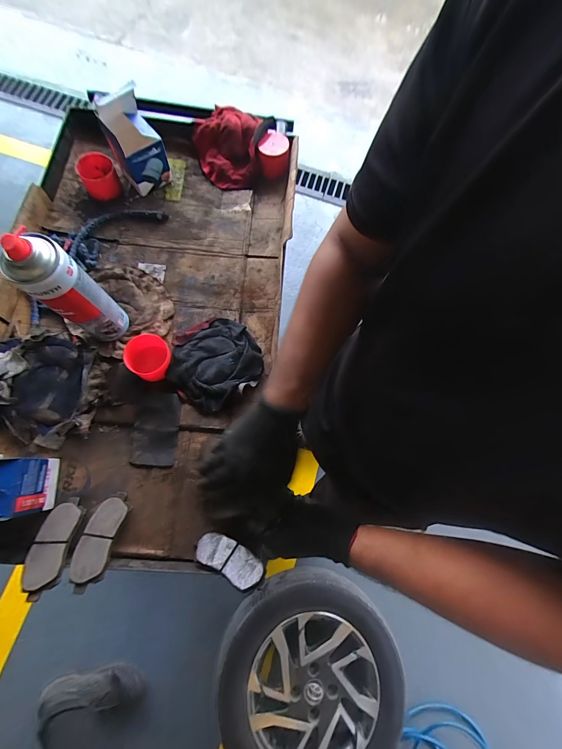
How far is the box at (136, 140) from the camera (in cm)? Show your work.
Edges: (95, 93), (146, 195)
Physical size ≈ 21.2 cm
Size in the image = √((146 - 95)² + (195 - 93)²) = 114 px
Focal length ≈ 310 px
Depth = focal length × physical size / size in the image = 310 × 21.2 / 114 = 57.6 cm
